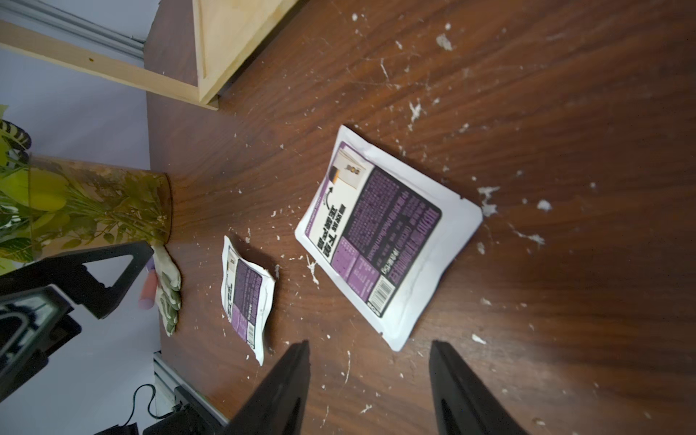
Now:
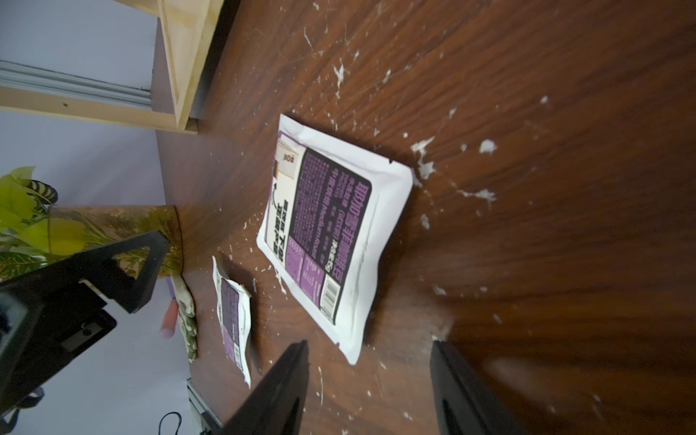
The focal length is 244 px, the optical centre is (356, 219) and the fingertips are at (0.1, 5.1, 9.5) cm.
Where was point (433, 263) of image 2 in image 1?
[483, 280]
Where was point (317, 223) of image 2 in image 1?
[379, 232]
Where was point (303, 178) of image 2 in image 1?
[369, 191]
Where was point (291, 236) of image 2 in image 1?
[345, 237]
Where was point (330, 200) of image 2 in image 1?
[397, 216]
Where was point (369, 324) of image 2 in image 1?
[418, 320]
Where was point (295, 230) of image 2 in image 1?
[351, 233]
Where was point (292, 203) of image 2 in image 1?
[351, 209]
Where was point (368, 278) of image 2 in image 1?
[425, 285]
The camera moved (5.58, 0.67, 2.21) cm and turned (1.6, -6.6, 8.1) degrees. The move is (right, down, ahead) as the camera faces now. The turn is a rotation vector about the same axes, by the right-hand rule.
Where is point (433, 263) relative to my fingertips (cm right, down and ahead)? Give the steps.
Same point in image 1: (483, 280)
Lens distortion: small
With the camera's turn undone = (483, 280) rotated by (-1.6, 6.6, -8.1) degrees = (531, 270)
Parallax in x = 531 - 433 = 98 px
Pixels from centre = 531 - 356 = 175 px
Depth = (focal length · move right - pixels from centre · move ahead) / parallax = (244 · 5.58 - 175 · 2.21) / 98 = (1361.52 - 386.75) / 98 = 974.77 / 98 = 9.9 cm
Right of the camera = (x - centre x) · depth / focal length = (433 - 356) · 9.9 / 244 = 3.1 cm
Down from the camera = (y - centre y) · depth / focal length = (263 - 219) · 9.9 / 244 = 1.8 cm
Offset = (right, down, depth) - fingertips = (3.1, 1.8, 9.9) - (0.1, 5.1, 9.5) = (3.0, -3.3, 0.4) cm
Between the fingers? no
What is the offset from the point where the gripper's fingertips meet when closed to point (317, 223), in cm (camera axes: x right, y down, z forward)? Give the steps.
Same point in image 1: (379, 232)
Lens distortion: small
With the camera's turn undone = (379, 232) rotated by (-1.6, 6.6, -8.1) degrees = (410, 234)
Parallax in x = 410 - 317 = 93 px
Pixels from centre = 410 - 356 = 54 px
Depth = (focal length · move right - pixels from centre · move ahead) / parallax = (244 · 5.58 - 54 · 2.21) / 93 = (1361.52 - 119.34) / 93 = 1242.18 / 93 = 13.4 cm
Right of the camera = (x - centre x) · depth / focal length = (317 - 356) · 13.4 / 244 = -2.1 cm
Down from the camera = (y - centre y) · depth / focal length = (223 - 219) · 13.4 / 244 = 0.2 cm
Offset = (right, down, depth) - fingertips = (-2.1, 0.2, 13.4) - (0.1, 5.1, 9.5) = (-2.2, -4.9, 3.9) cm
Between the fingers? no
